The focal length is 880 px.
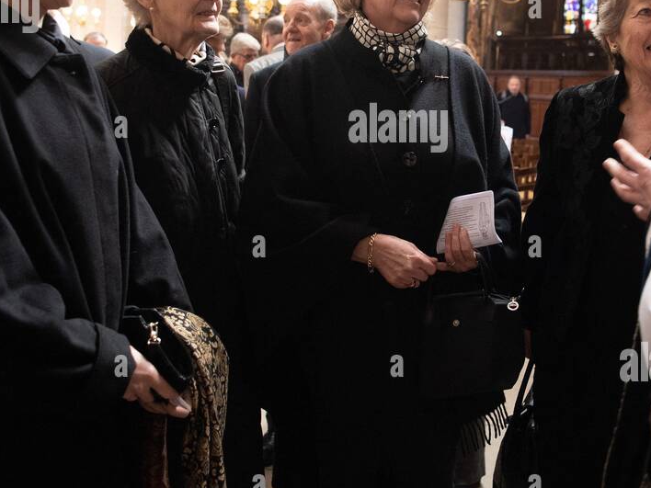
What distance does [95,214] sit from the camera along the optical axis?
1586 mm

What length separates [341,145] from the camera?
2.18 m

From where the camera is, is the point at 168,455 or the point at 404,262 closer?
the point at 168,455

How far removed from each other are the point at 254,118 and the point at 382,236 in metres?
0.56

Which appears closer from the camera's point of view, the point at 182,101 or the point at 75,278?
the point at 75,278

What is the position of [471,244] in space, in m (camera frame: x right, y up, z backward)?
(0.35, 0.00, -2.08)

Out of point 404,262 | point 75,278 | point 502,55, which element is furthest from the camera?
point 502,55

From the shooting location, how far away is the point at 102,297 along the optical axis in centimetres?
158

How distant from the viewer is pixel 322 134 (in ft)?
7.24

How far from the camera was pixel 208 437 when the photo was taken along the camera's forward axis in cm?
171

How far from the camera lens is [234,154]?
8.50 feet

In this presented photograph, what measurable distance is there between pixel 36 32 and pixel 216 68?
0.87 meters

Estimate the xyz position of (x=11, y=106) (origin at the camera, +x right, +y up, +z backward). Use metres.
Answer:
(-0.52, 0.23, -1.50)

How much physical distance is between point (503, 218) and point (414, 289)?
0.31 meters

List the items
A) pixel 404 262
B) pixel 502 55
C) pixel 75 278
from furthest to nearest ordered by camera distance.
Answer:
pixel 502 55 > pixel 404 262 > pixel 75 278

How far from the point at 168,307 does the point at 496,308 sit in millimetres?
817

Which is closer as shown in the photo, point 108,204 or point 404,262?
point 108,204

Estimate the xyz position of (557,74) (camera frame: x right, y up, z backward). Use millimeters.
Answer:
(4981, 3623, -18432)

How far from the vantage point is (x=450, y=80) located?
226cm

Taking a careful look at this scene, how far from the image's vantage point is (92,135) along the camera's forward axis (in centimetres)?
164

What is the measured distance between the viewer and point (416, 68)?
2.25 meters

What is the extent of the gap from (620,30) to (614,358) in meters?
0.84

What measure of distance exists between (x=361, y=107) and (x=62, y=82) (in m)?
0.82
